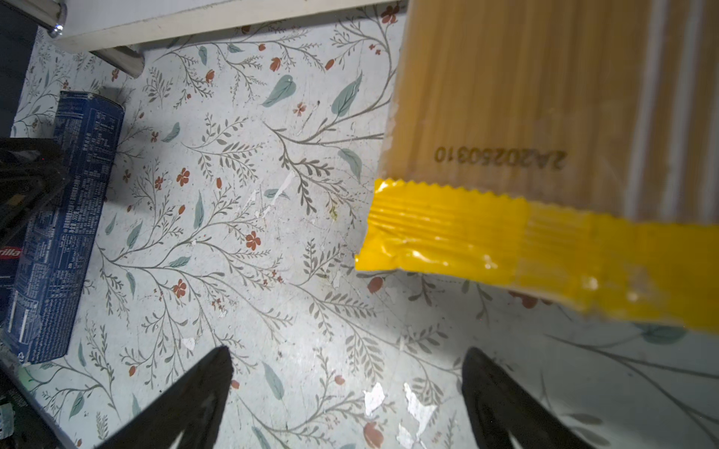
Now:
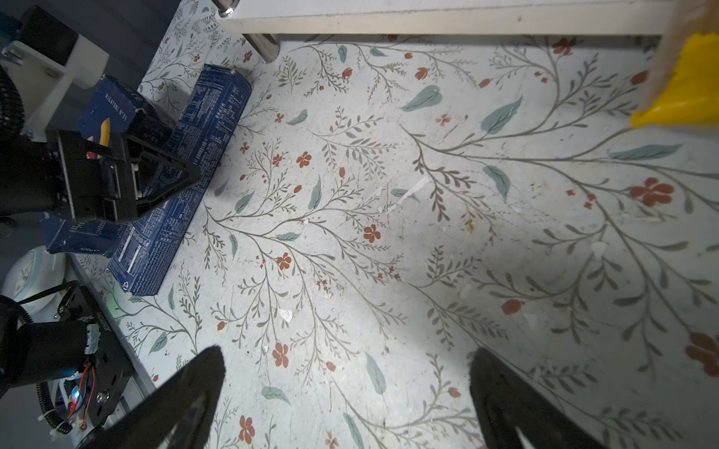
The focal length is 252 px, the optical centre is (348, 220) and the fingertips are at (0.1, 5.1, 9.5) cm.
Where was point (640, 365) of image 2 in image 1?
[477, 312]
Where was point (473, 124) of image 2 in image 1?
[325, 109]
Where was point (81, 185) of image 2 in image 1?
out of view
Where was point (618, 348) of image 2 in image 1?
[459, 302]
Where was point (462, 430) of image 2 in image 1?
[349, 413]
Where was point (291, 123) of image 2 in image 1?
[166, 140]
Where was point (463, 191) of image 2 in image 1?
[324, 179]
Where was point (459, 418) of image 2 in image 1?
[346, 403]
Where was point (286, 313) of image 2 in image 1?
[189, 341]
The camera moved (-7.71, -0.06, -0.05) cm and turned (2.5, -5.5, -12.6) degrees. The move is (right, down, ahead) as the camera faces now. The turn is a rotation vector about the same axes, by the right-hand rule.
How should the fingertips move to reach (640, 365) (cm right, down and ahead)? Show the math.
In image 1: (477, 312)
Lens distortion: small
Corrected for the turn = (477, 312) rotated by (-2.5, 5.5, 12.6) degrees = (485, 361)
Disparity in x = 485 - 640 = -155 px
Pixels from centre = 485 - 348 = 137 px
Depth = (focal length * move right - pixels from centre * move ahead) / disparity = (252 * (-7.71) - 137 * (-0.05)) / (-155) = (-1942.92 - (-6.85)) / (-155) = -1936.07 / (-155) = 12.5 cm
Right of the camera ≈ 14.6 cm
Down from the camera ≈ 6.7 cm
Offset = (right, down, depth) - fingertips = (14.6, 6.7, 12.5) - (0.1, 5.1, 9.5) = (14.5, 1.6, 3.0) cm
Between the fingers? no
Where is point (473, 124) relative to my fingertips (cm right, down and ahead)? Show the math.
In image 1: (325, 109)
Lens distortion: small
Corrected for the turn = (325, 109) rotated by (-2.5, 5.5, 12.6) degrees = (372, 122)
Disparity in x = 372 - 473 = -101 px
Pixels from centre = 372 - 348 = 24 px
Depth = (focal length * move right - pixels from centre * move ahead) / disparity = (252 * (-7.71) - 24 * (-0.05)) / (-101) = (-1942.92 - (-1.2)) / (-101) = -1941.72 / (-101) = 19.2 cm
Right of the camera ≈ 9.6 cm
Down from the camera ≈ -6.8 cm
Offset = (right, down, depth) - fingertips = (9.6, -6.8, 19.2) - (0.1, 5.1, 9.5) = (9.5, -11.9, 9.7) cm
Between the fingers? no
